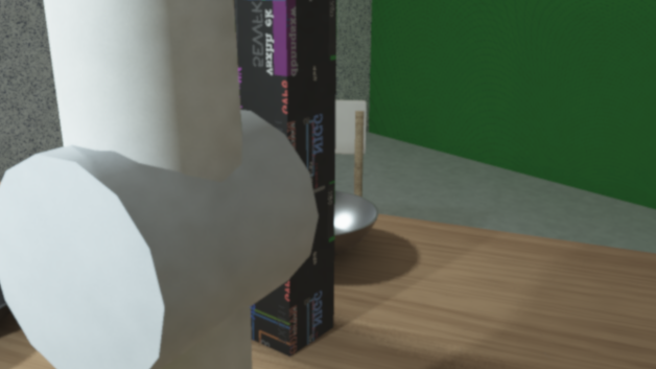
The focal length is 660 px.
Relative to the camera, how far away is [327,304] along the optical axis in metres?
0.59

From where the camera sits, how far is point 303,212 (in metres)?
0.32

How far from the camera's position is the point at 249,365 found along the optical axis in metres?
0.33

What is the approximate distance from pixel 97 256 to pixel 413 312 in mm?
424

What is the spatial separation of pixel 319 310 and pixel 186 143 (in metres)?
0.34

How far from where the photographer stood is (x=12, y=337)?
1.918 feet

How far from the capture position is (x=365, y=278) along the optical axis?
27.52 inches

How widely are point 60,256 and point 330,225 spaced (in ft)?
1.05

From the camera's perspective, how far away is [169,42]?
0.827 feet

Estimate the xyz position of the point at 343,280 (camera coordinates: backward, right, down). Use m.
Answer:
(-0.694, 0.016, 0.100)

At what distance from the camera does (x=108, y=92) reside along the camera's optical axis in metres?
0.25

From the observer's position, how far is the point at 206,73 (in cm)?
26.5

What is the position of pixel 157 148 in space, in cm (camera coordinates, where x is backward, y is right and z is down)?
(-26.2, -6.7, -1.4)

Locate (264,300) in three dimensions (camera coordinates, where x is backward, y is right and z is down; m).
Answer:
(-0.559, -0.053, 0.097)

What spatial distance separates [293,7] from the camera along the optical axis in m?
0.47
